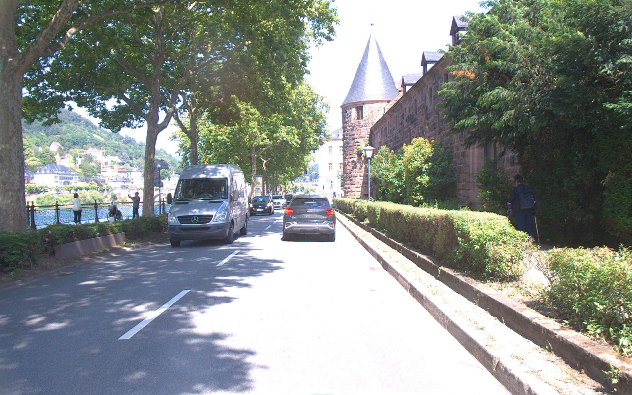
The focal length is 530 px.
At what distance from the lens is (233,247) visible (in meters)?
15.8

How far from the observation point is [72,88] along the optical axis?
27799 millimetres

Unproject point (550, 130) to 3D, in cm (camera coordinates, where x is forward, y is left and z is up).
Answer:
(1329, -573, 152)

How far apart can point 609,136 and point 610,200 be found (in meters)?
1.25

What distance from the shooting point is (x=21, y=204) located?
15029 millimetres

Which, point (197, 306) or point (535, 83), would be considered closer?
point (197, 306)

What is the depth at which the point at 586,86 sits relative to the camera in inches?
450

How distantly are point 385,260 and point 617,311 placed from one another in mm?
7409

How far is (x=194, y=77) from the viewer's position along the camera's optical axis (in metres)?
37.1

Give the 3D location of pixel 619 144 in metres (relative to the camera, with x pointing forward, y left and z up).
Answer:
(10.74, -6.02, 0.97)

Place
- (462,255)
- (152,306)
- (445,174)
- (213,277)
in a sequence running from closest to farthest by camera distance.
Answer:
(152,306)
(462,255)
(213,277)
(445,174)

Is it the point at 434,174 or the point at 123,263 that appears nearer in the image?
the point at 123,263

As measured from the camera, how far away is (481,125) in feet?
47.7

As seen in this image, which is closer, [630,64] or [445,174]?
[630,64]

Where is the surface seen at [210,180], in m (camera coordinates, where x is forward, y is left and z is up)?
(18.00, 3.76, 0.45)

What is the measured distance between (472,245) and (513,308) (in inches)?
97.1

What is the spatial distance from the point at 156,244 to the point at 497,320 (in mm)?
14505

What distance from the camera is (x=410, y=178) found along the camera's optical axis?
3117cm

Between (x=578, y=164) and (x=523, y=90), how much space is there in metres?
2.07

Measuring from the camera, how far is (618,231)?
1098cm

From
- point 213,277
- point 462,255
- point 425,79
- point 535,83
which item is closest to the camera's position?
point 462,255

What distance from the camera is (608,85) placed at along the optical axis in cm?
1131

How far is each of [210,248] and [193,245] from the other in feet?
5.36
